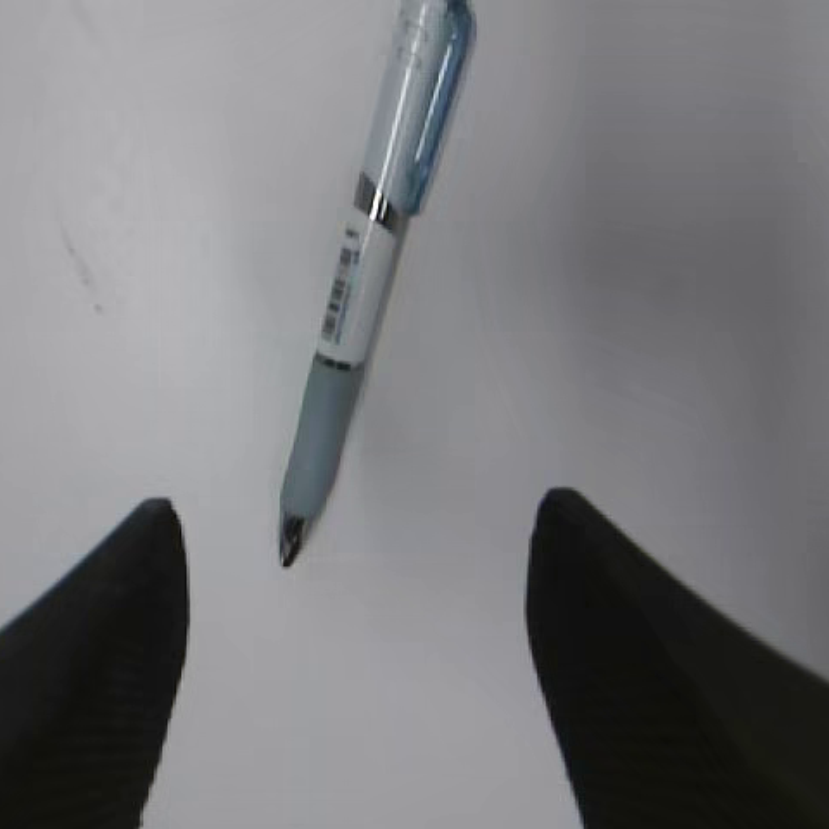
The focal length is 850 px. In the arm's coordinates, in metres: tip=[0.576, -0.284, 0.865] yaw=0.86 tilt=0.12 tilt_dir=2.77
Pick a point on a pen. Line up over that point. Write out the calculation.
Pen: pixel (436, 30)
Going straight down, the gripper lands at: (365, 390)
Error right in the picture: about 0.014 m
Error up in the picture: about 0.076 m
Picture right, in the arm's axes = (cos(yaw), sin(yaw)) = (cos(0.86), sin(0.86)) = (0.652, 0.758)
Picture up, in the arm's axes = (-sin(yaw), cos(yaw)) = (-0.758, 0.652)
Move = error right * picture right + error up * picture up = 0.014 * (0.652, 0.758) + 0.076 * (-0.758, 0.652) = (-0.048, 0.060) m
New position = tip + move = (0.576, -0.284) + (-0.048, 0.060) = (0.528, -0.224) m
Distance to move = sqrt((-0.048)^2 + 0.060^2) = 0.077 m
Lined up before moving (within 0.02 m)? 0.077 >= 0.02, so no
